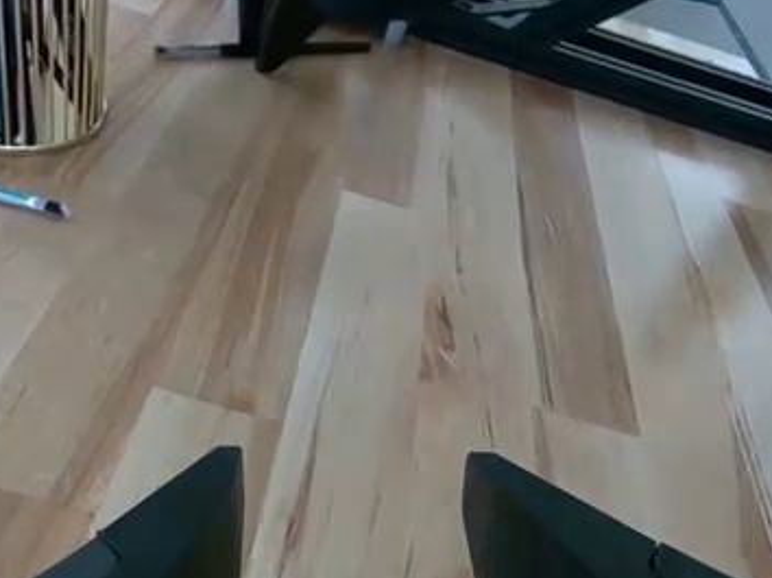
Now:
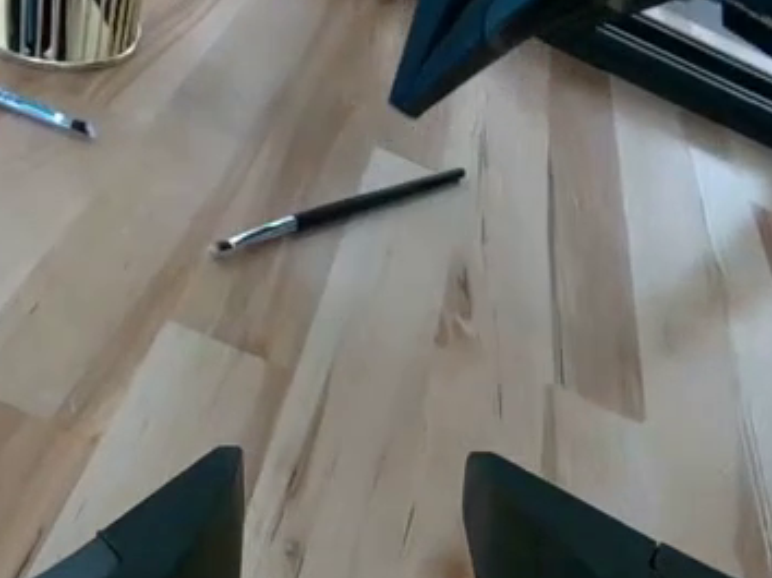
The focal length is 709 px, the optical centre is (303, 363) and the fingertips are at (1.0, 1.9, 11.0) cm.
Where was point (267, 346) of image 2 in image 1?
[253, 401]
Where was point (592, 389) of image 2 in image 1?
[582, 407]
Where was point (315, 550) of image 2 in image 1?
out of view
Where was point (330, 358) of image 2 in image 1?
[316, 406]
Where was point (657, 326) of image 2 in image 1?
[641, 333]
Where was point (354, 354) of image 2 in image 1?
[340, 399]
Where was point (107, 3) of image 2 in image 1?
[70, 83]
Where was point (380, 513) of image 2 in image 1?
[379, 556]
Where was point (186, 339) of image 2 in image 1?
[173, 404]
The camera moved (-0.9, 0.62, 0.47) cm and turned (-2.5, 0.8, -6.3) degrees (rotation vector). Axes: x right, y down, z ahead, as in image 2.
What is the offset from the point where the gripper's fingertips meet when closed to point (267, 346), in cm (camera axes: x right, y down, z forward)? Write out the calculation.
Same point in image 1: (253, 401)
Lens distortion: small
With the camera's turn undone = (253, 401) rotated by (2.5, -0.8, 6.3) degrees = (241, 364)
Shift in x = 241 − 267 = -26 px
Pixels from centre = 241 − 303 = -62 px
Depth = (focal length × move right − pixels from centre × move ahead) / shift = (709 × (-0.9) − (-62) × 0.47) / (-26) = (-638.1 − (-29.14)) / (-26) = -608.96 / (-26) = 23.4 cm
Right of the camera = (x − centre x) × depth / focal length = (267 − 303) × 23.4 / 709 = -1.2 cm
Down from the camera = (y − centre y) × depth / focal length = (346 − 363) × 23.4 / 709 = -0.6 cm
From the fingertips = (right, down, depth) − fingertips = (-1.2, -0.6, 23.4) − (1.0, 1.9, 11.0) = (-2.2, -2.5, 12.4) cm
Would the fingertips close on that exact spot? no
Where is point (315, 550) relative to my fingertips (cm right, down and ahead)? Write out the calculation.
Same point in image 1: out of view, so can't triangulate
Estimated depth ≈ 19.3 cm
Right of the camera = (x − centre x) × depth / focal length = (315 − 303) × 19.3 / 709 = 0.3 cm
Down from the camera = (y − centre y) × depth / focal length = (550 − 363) × 19.3 / 709 = 5.1 cm
From the fingertips = (right, down, depth) − fingertips = (0.3, 5.1, 19.3) − (1.0, 1.9, 11.0) = (-0.7, 3.2, 8.3) cm
Would the fingertips close on that exact spot? no
